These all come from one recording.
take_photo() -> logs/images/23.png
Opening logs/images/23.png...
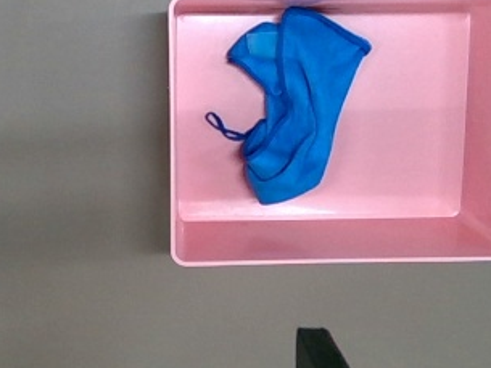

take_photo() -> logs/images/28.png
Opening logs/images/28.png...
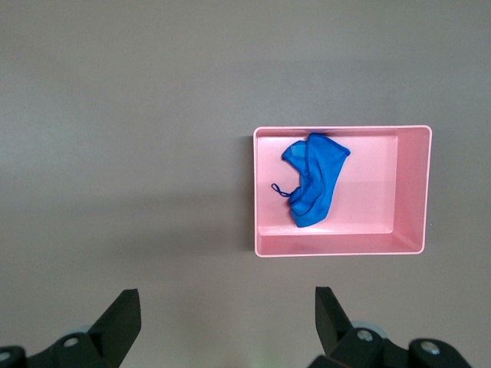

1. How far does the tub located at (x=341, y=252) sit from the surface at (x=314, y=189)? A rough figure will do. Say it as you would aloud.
Five inches
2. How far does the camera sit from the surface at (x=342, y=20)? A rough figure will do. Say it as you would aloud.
Twenty-three inches
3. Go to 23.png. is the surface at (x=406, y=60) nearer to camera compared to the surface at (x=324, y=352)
No
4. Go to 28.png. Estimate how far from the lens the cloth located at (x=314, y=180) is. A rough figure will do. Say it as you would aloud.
Twenty-four inches
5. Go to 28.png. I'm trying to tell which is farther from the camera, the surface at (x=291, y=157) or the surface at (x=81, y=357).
The surface at (x=291, y=157)
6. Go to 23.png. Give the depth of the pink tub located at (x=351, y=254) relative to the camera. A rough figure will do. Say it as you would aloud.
Twenty-four inches
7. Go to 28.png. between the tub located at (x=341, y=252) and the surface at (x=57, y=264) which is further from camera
The surface at (x=57, y=264)
